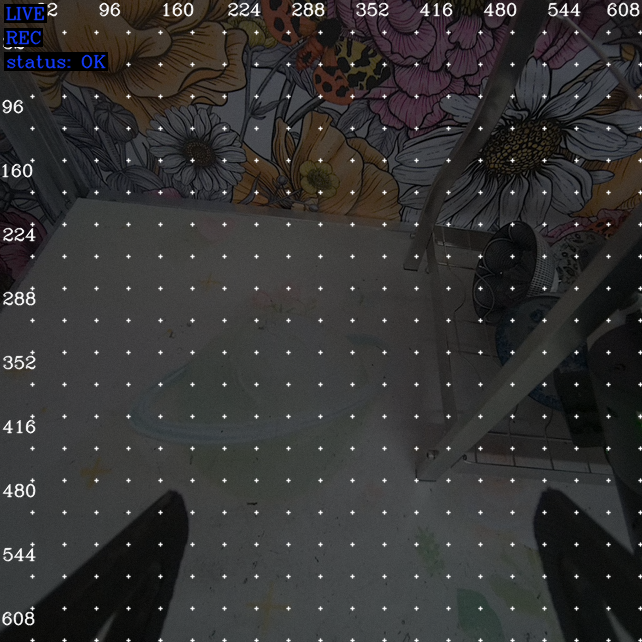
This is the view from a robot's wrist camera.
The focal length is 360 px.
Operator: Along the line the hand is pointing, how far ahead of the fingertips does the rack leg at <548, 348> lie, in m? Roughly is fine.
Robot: approx. 0.09 m
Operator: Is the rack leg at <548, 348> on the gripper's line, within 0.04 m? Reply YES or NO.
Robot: NO
